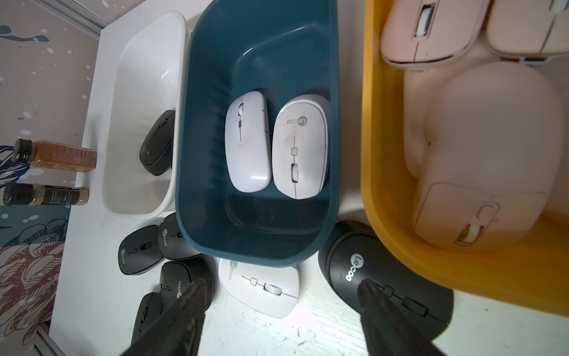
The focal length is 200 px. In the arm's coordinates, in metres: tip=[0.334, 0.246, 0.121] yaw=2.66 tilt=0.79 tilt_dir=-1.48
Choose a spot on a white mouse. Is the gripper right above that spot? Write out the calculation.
White mouse: pixel (263, 287)
Where the gripper would land: (330, 259)
Offset right in the image ≈ -0.066 m
Offset up in the image ≈ -0.031 m
Image right, in the arm's axes = (cos(yaw), sin(yaw)) = (cos(2.66), sin(2.66)) = (-0.886, 0.463)
Image up, in the arm's axes = (-sin(yaw), cos(yaw)) = (-0.463, -0.886)
Move = offset right × image right + offset up × image up = -0.066 × (-0.886, 0.463) + (-0.031) × (-0.463, -0.886) = (0.073, -0.003) m
New position = tip + move = (0.334, 0.246) + (0.073, -0.003) = (0.407, 0.243) m
Distance to move = √(0.073² + (-0.003)²) = 0.073 m
Lined up (within 0.02 m)? 0.073 ≥ 0.02, so no
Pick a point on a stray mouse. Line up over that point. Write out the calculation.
Stray mouse: pixel (247, 153)
Where the gripper would land: (330, 259)
Offset right in the image ≈ -0.086 m
Offset up in the image ≈ 0.094 m
Image right, in the arm's axes = (cos(yaw), sin(yaw)) = (cos(2.66), sin(2.66)) = (-0.886, 0.463)
Image up, in the arm's axes = (-sin(yaw), cos(yaw)) = (-0.463, -0.886)
Move = offset right × image right + offset up × image up = -0.086 × (-0.886, 0.463) + 0.094 × (-0.463, -0.886) = (0.033, -0.123) m
New position = tip + move = (0.334, 0.246) + (0.033, -0.123) = (0.367, 0.123) m
Distance to move = √(0.033² + (-0.123)²) = 0.127 m
Lined up before moving (within 0.02 m)? 0.127 ≥ 0.02, so no
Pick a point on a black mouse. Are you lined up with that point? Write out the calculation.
Black mouse: pixel (139, 250)
Where the gripper would land: (330, 259)
Offset right in the image ≈ -0.280 m
Offset up in the image ≈ -0.017 m, ignoring height (the point only appears above the landing spot because of the viewpoint)
Image right, in the arm's axes = (cos(yaw), sin(yaw)) = (cos(2.66), sin(2.66)) = (-0.886, 0.463)
Image up, in the arm's axes = (-sin(yaw), cos(yaw)) = (-0.463, -0.886)
Move = offset right × image right + offset up × image up = -0.280 × (-0.886, 0.463) + (-0.017) × (-0.463, -0.886) = (0.256, -0.115) m
New position = tip + move = (0.334, 0.246) + (0.256, -0.115) = (0.590, 0.131) m
Distance to move = √(0.256² + (-0.115)²) = 0.281 m
Lined up (within 0.02 m)? 0.281 ≥ 0.02, so no
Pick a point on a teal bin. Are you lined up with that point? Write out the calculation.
Teal bin: pixel (263, 46)
Where the gripper would land: (330, 259)
Offset right in the image ≈ -0.080 m
Offset up in the image ≈ 0.227 m
Image right, in the arm's axes = (cos(yaw), sin(yaw)) = (cos(2.66), sin(2.66)) = (-0.886, 0.463)
Image up, in the arm's axes = (-sin(yaw), cos(yaw)) = (-0.463, -0.886)
Move = offset right × image right + offset up × image up = -0.080 × (-0.886, 0.463) + 0.227 × (-0.463, -0.886) = (-0.034, -0.238) m
New position = tip + move = (0.334, 0.246) + (-0.034, -0.238) = (0.300, 0.008) m
Distance to move = √((-0.034)² + (-0.238)²) = 0.240 m
Lined up (within 0.02 m)? 0.240 ≥ 0.02, so no
